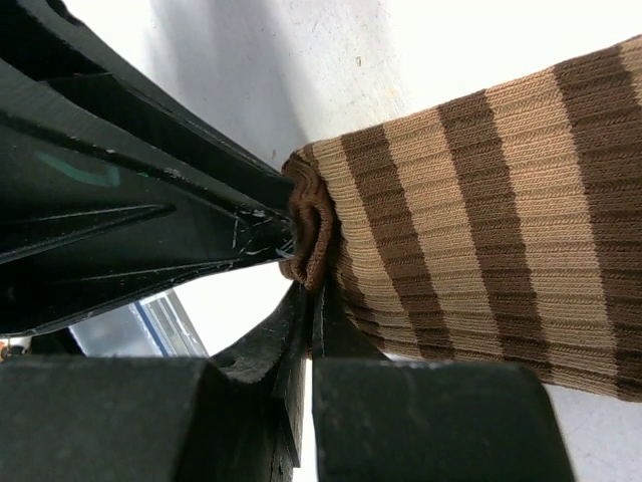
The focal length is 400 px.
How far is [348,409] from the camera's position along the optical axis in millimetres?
31

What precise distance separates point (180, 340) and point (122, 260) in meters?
0.225

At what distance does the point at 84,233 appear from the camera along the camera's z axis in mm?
85

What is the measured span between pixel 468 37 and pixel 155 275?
0.091 metres

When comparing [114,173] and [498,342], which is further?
[498,342]

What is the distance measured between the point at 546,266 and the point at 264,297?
132mm

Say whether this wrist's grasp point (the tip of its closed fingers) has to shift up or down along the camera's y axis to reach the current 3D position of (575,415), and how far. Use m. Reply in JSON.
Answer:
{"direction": "down", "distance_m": 0.028}

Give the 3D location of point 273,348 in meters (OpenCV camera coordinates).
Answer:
(-0.012, 0.023, 0.082)

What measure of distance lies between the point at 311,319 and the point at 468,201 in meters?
0.051

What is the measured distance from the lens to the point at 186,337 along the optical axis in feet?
0.951

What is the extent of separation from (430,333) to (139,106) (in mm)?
104

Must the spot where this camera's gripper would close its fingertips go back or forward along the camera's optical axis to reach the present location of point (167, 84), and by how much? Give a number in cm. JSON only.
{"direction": "forward", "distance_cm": 2.1}

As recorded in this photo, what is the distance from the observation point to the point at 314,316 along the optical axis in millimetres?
105

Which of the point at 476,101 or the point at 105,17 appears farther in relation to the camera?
the point at 105,17

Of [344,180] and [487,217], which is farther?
[344,180]

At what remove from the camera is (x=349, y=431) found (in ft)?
0.099

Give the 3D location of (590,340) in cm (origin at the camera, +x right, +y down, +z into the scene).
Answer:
(5.8, 2.2, 8.6)

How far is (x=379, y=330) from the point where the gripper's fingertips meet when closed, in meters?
0.034

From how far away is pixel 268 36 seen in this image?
0.120 metres

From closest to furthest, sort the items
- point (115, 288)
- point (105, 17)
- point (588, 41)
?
1. point (588, 41)
2. point (115, 288)
3. point (105, 17)

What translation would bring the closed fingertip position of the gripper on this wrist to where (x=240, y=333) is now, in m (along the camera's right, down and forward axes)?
(-0.046, 0.036, 0.076)

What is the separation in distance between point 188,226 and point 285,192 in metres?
0.039

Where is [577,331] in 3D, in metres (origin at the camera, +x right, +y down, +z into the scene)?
(0.055, 0.021, 0.087)

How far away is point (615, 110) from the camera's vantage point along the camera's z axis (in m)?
0.069

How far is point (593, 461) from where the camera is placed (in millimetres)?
105

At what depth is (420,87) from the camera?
95 mm

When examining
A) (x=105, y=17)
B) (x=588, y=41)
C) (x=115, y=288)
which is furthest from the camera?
(x=105, y=17)
